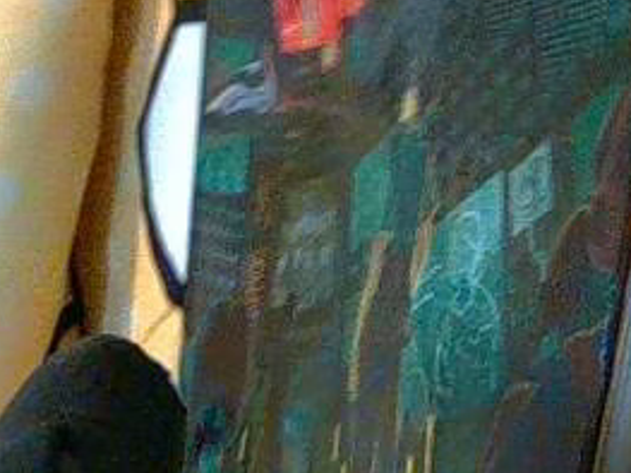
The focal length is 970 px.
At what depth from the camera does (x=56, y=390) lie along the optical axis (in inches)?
3.36

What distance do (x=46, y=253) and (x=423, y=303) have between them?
155 millimetres

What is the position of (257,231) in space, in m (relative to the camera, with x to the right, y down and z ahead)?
(-0.010, -0.001, 0.165)

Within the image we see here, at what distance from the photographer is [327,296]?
140 millimetres

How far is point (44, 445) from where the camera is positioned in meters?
0.075

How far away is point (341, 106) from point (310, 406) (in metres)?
0.044

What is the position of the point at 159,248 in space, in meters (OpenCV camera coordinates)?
(-0.039, 0.003, 0.247)

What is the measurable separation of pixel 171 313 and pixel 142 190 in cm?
3.7

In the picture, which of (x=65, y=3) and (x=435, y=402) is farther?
(x=65, y=3)

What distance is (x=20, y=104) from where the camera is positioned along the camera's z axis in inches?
9.52

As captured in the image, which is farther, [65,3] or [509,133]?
[65,3]

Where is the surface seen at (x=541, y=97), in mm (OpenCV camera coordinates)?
(22, -13, 96)

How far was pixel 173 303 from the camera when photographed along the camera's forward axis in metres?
0.239

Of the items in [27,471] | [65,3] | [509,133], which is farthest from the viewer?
[65,3]

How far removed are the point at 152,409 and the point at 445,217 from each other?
4.1cm

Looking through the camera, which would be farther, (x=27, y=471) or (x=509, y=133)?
(x=509, y=133)

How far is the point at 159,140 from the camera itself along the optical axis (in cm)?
24.7

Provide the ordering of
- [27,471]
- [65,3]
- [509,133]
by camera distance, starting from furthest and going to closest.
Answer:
[65,3], [509,133], [27,471]

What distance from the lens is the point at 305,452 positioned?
0.461ft

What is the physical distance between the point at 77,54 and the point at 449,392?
0.577ft

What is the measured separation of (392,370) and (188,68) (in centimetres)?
13.1

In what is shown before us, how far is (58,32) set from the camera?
0.809ft

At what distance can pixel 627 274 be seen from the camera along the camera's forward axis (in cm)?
8.0
